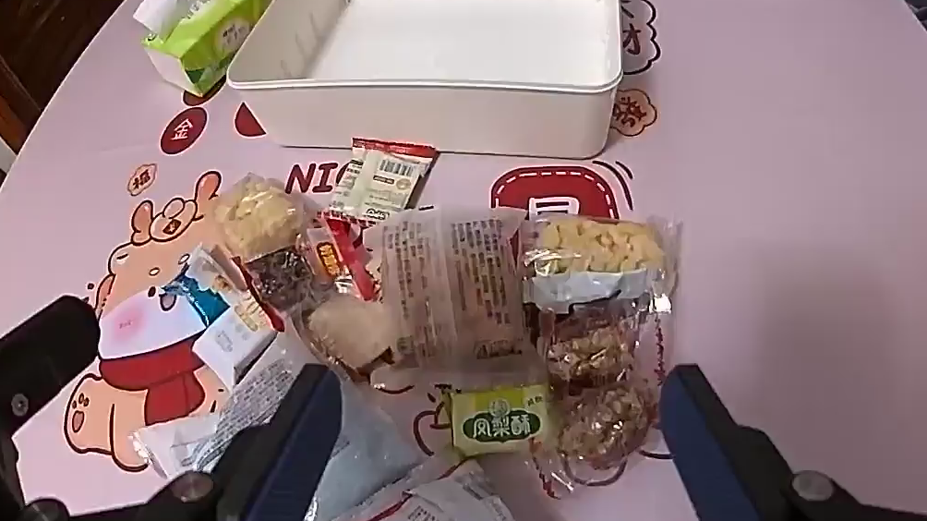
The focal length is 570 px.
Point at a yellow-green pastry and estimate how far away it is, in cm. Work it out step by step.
Pixel: (499, 419)
Edges: (451, 425), (551, 412)
Apparent span = sqrt((551 - 451)^2 + (425 - 412)^2) = 101 px
True span ≈ 6.0 cm
Depth = focal length * true span / apparent span = 570 * 6.0 / 101 = 33.9 cm
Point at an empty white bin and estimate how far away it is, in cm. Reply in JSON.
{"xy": [435, 119], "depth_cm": 42.2}
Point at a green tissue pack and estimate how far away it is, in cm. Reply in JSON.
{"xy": [204, 31], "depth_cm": 50.3}
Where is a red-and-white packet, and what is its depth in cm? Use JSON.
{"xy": [389, 179], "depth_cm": 43.5}
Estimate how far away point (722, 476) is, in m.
0.086
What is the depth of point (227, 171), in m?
0.476
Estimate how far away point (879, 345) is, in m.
0.337
